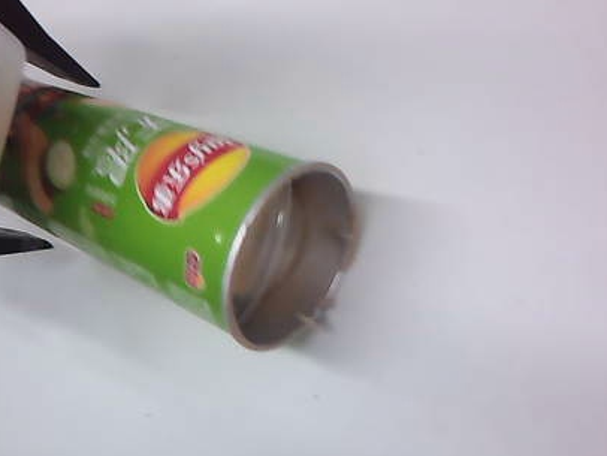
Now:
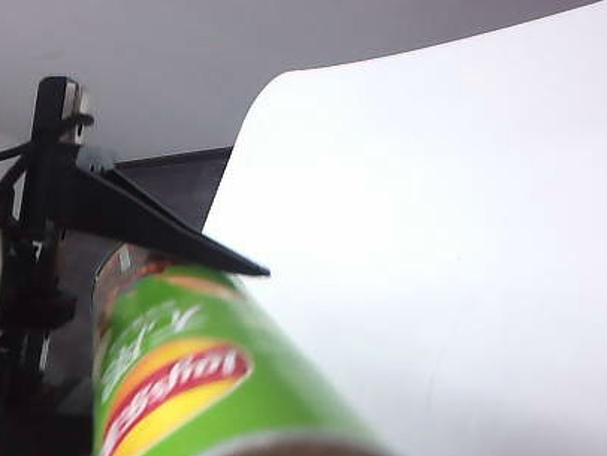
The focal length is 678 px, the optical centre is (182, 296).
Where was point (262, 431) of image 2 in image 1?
moved
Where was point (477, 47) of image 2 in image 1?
out of view
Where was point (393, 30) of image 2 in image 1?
out of view
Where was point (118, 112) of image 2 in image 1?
out of view
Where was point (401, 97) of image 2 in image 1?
out of view
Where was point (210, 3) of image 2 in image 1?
out of view
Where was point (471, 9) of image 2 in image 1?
out of view
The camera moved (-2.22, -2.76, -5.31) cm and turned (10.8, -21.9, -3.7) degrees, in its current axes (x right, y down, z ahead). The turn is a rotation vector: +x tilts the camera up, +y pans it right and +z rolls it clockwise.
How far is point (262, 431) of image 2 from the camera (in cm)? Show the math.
Same point in image 1: it moved, so can't triangulate
Estimated depth ≈ 12.1 cm
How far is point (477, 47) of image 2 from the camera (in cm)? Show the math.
Same point in image 1: out of view, so can't triangulate
Estimated depth ≈ 43.9 cm
